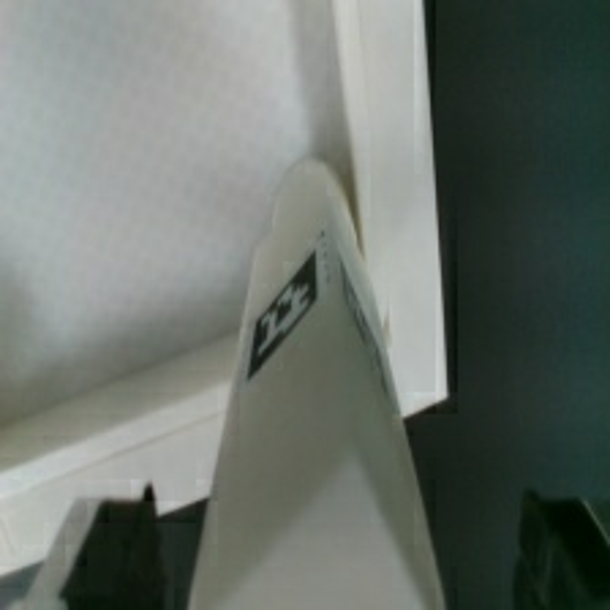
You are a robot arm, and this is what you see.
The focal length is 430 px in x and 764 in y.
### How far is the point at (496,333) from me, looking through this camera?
20.5 centimeters, roughly.

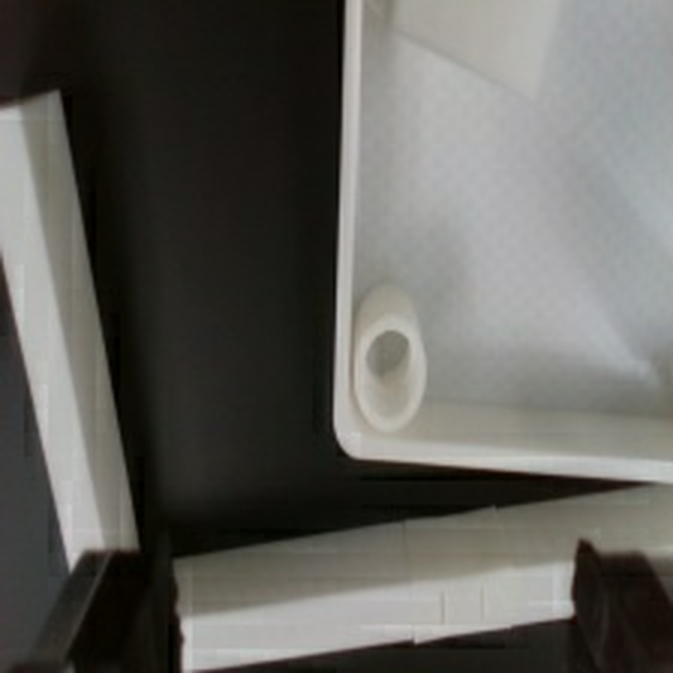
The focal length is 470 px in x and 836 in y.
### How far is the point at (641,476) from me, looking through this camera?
24.0 centimeters, roughly.

